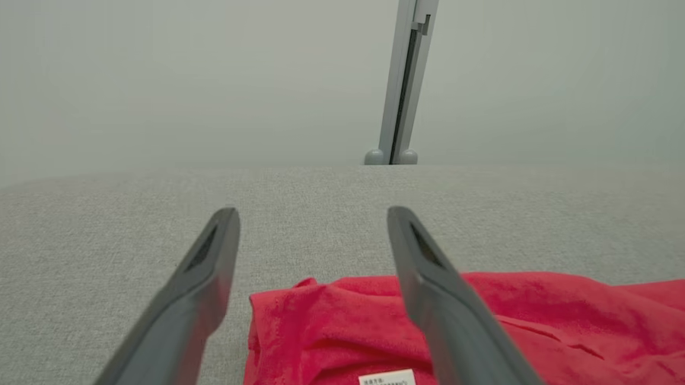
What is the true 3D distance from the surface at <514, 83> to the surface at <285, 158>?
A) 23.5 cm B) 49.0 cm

B)

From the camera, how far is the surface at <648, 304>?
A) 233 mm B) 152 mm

A)

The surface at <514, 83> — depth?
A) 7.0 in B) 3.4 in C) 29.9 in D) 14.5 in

C)

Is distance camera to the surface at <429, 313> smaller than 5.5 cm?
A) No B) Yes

A)

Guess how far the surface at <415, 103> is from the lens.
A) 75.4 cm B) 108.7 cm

A)

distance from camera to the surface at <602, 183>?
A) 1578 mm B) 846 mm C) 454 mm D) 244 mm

C)

